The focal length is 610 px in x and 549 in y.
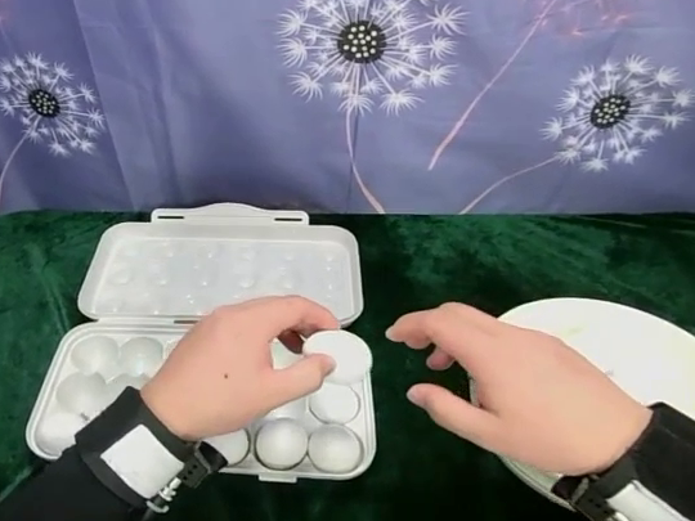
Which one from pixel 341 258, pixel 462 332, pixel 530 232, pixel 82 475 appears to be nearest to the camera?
pixel 82 475

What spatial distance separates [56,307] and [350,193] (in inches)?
14.99

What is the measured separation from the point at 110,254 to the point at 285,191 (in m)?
0.230

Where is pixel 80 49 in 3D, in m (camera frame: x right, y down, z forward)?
(-0.275, -0.245, 0.588)

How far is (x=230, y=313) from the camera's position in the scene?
0.402 m

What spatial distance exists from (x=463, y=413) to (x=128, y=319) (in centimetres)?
35.9

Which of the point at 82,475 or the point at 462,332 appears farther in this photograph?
the point at 462,332

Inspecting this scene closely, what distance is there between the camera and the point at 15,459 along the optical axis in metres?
0.530

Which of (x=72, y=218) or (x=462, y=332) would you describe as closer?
(x=462, y=332)

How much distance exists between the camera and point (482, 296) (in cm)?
70.6

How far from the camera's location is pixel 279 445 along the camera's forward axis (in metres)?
0.523

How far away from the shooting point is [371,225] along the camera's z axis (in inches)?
31.27

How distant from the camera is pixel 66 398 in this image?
0.550 meters

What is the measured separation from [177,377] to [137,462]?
59mm

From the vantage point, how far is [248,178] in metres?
0.739

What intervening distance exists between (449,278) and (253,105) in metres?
0.304

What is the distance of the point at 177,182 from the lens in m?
0.743

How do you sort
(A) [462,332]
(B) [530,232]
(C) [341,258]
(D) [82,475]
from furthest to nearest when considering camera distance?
(B) [530,232]
(C) [341,258]
(A) [462,332]
(D) [82,475]

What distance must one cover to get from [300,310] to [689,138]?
519 mm

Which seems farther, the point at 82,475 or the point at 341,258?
the point at 341,258

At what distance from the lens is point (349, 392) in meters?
0.578

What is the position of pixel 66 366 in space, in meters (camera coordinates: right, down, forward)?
(-0.274, 0.118, 0.572)

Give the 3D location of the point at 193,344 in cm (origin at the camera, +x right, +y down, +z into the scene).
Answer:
(-9.9, 6.1, 39.1)
